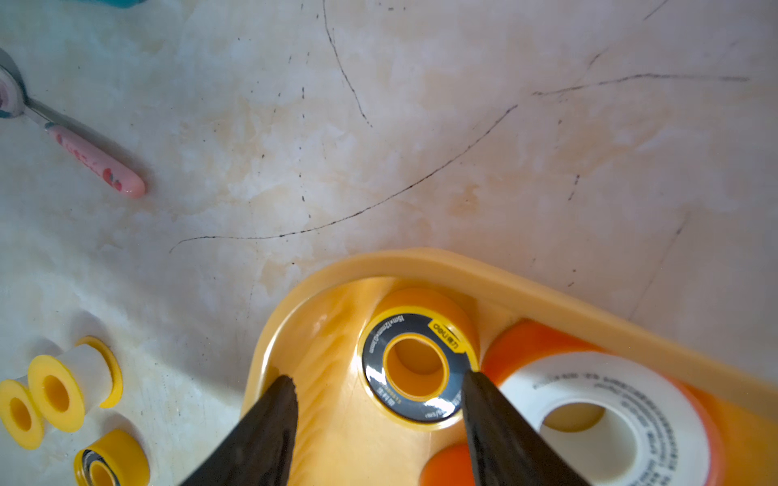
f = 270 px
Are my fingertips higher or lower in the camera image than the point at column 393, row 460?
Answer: Higher
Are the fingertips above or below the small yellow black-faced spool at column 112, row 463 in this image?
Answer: Above
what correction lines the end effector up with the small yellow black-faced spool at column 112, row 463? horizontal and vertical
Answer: Left by 20.0 centimetres, down by 14.2 centimetres
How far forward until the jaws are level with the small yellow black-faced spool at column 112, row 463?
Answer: About 4.6 centimetres
